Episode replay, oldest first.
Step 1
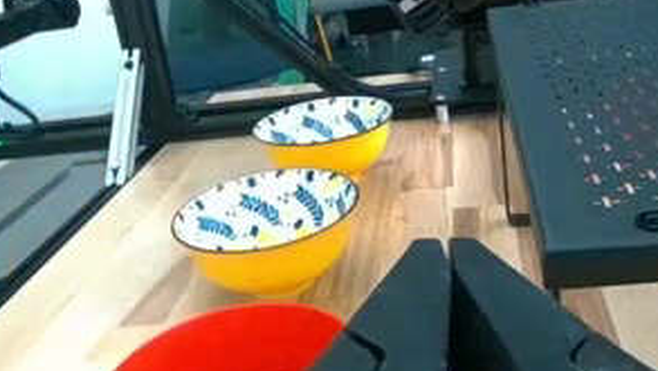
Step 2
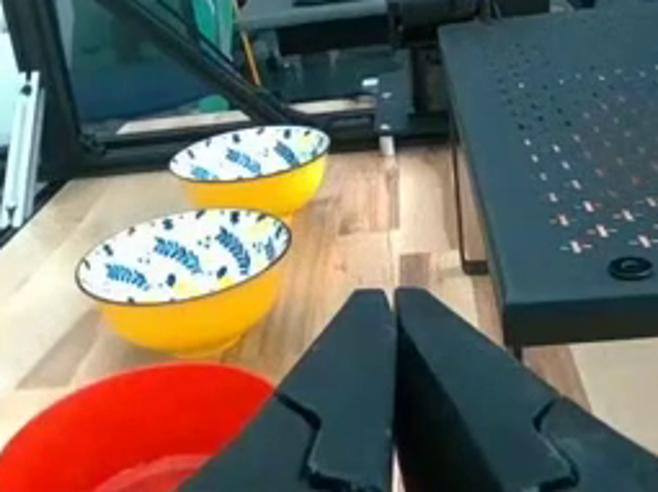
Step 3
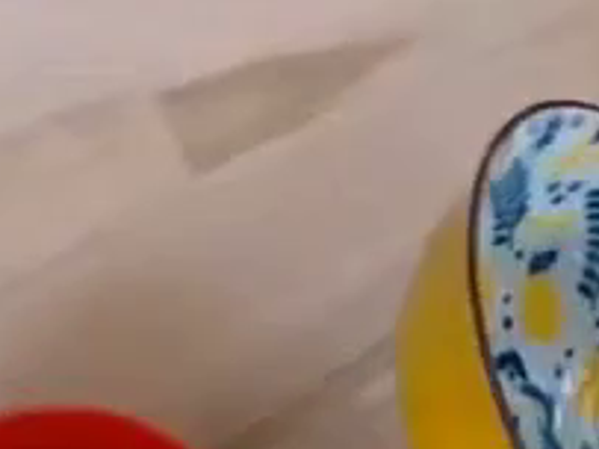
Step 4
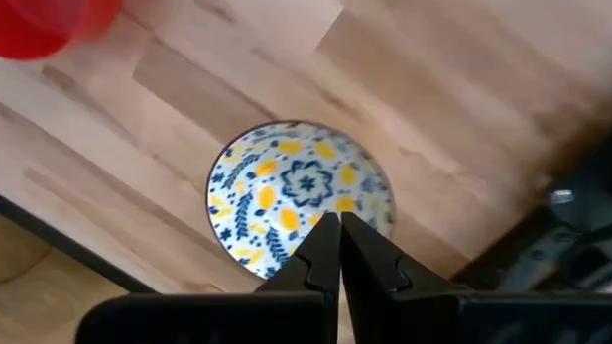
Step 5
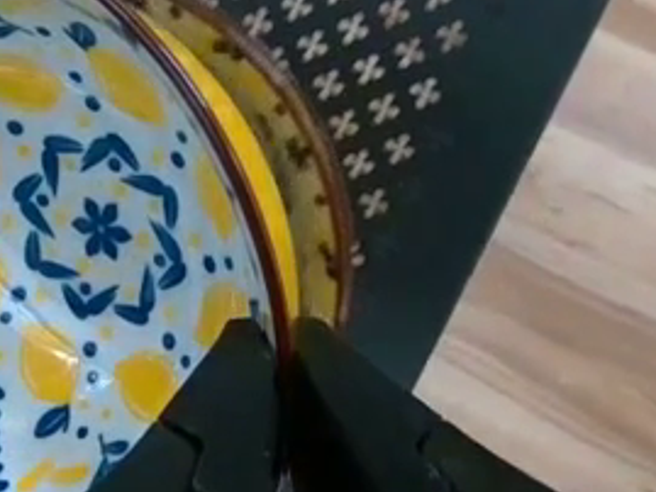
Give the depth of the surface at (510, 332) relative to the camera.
15.0 inches
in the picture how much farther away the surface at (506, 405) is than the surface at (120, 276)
9.1 inches
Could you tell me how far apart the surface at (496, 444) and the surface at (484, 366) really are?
1.5 inches
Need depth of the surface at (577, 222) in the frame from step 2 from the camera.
8.5 inches
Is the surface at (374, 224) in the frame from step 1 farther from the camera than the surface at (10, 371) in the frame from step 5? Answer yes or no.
yes
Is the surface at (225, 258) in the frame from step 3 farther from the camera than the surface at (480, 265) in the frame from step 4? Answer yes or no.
yes
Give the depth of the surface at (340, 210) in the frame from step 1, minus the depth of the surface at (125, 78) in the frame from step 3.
6.4 inches
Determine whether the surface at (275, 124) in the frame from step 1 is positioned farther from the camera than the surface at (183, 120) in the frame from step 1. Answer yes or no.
no
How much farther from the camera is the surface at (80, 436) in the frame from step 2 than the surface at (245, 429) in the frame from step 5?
11.8 inches
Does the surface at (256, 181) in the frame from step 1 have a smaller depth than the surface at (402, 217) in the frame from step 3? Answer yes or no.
no
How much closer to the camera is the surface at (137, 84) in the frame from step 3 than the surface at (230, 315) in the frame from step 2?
4.5 inches
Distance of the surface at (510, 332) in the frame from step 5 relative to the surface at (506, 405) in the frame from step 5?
1.4 inches
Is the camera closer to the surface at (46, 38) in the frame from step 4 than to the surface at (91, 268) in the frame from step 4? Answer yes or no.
yes
